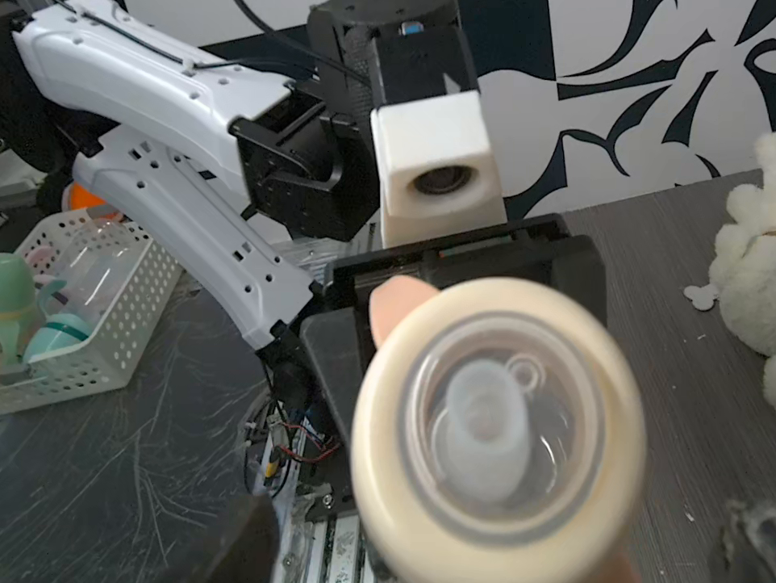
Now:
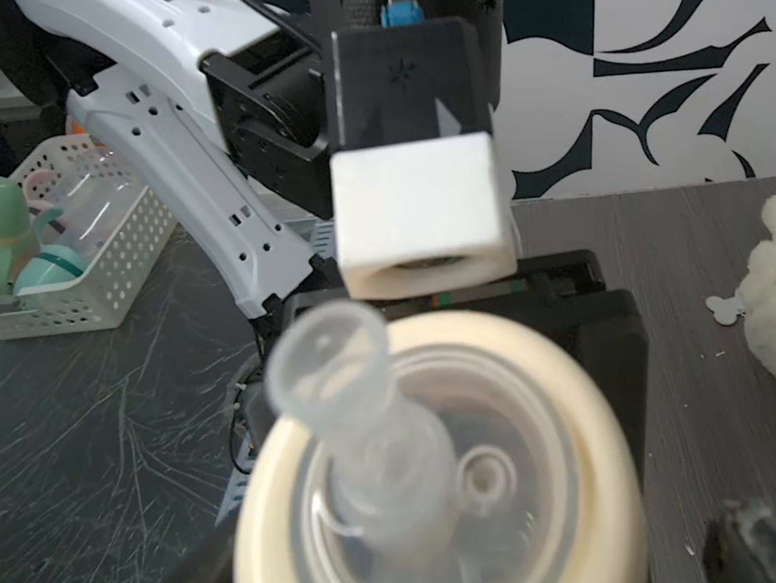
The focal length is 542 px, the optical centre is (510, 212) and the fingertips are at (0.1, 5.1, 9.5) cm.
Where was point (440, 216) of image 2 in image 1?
[451, 138]
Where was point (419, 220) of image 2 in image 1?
[437, 142]
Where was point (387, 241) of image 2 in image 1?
[418, 155]
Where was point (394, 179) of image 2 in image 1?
[419, 119]
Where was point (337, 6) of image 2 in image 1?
[339, 58]
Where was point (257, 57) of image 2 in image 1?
[273, 118]
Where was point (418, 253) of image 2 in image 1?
[439, 162]
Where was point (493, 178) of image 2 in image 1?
[483, 117]
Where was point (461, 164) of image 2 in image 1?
[463, 109]
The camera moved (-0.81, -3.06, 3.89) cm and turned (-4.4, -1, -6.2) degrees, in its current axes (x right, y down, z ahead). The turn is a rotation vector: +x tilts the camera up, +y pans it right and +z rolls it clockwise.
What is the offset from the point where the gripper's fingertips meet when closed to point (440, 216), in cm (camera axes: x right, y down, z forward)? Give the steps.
Same point in image 1: (451, 138)
Lens distortion: small
Corrected for the turn = (451, 138) rotated by (4.4, 1, 6.2) degrees = (470, 90)
Disparity in y = 90 − 216 = -126 px
Pixels from centre = 90 − 212 = -122 px
Depth = (focal length × move down − pixels from centre × move ahead) / disparity = (542 × (-3.06) − (-122) × 3.89) / (-126) = (-1658.52 − (-474.58)) / (-126) = -1183.94 / (-126) = 9.4 cm
Right of the camera = (x − centre x) × depth / focal length = (440 − 510) × 9.4 / 542 = -1.2 cm
Down from the camera = (y − centre y) × depth / focal length = (216 − 212) × 9.4 / 542 = 0.1 cm
Offset = (right, down, depth) − fingertips = (-1.2, 0.1, 9.4) − (0.1, 5.1, 9.5) = (-1.3, -5.0, -0.1) cm
Would closing now pinch that exact spot? no
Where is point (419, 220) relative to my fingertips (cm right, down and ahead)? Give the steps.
Same point in image 1: (437, 142)
Lens distortion: small
Corrected for the turn = (437, 142) rotated by (4.4, 1, 6.2) degrees = (456, 92)
Disparity in y = 92 − 220 = -128 px
Pixels from centre = 92 − 212 = -120 px
Depth = (focal length × move down − pixels from centre × move ahead) / disparity = (542 × (-3.06) − (-120) × 3.89) / (-128) = (-1658.52 − (-466.8)) / (-128) = -1191.72 / (-128) = 9.3 cm
Right of the camera = (x − centre x) × depth / focal length = (419 − 510) × 9.3 / 542 = -1.6 cm
Down from the camera = (y − centre y) × depth / focal length = (220 − 212) × 9.3 / 542 = 0.1 cm
Offset = (right, down, depth) − fingertips = (-1.6, 0.1, 9.3) − (0.1, 5.1, 9.5) = (-1.7, -5.0, -0.2) cm
Would closing now pinch that exact spot? no
